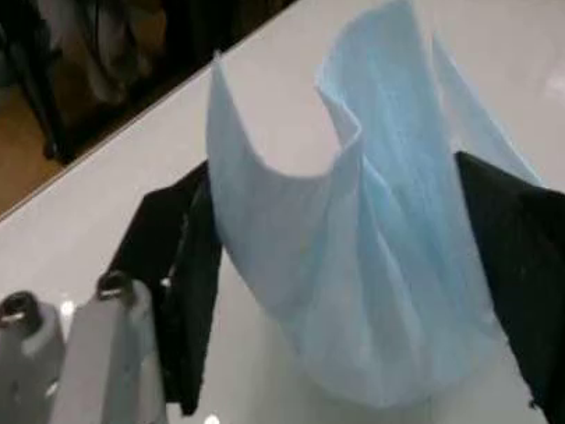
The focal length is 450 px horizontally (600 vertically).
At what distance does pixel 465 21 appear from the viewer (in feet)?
0.952

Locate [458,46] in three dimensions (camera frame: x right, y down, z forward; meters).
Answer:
(0.108, -0.076, 0.268)

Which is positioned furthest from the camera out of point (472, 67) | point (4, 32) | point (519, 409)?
point (4, 32)

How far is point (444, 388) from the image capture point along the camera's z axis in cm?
13.4

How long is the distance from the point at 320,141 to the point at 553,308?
14.9cm

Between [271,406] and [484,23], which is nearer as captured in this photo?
[271,406]

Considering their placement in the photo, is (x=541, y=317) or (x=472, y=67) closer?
(x=541, y=317)

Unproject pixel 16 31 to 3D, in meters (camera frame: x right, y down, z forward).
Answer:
(-0.888, -0.453, 1.509)

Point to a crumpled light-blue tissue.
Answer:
(363, 247)

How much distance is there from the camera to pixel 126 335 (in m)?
0.075

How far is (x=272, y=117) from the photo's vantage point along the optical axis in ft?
0.795

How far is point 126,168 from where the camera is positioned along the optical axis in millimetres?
227

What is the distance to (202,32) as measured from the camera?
97.0cm

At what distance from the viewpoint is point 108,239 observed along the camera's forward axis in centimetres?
19.4

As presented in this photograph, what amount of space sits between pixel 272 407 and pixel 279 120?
5.12 inches

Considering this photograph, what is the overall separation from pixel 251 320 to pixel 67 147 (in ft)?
5.817

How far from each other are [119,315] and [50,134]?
1.830m

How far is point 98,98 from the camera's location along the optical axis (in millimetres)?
1791
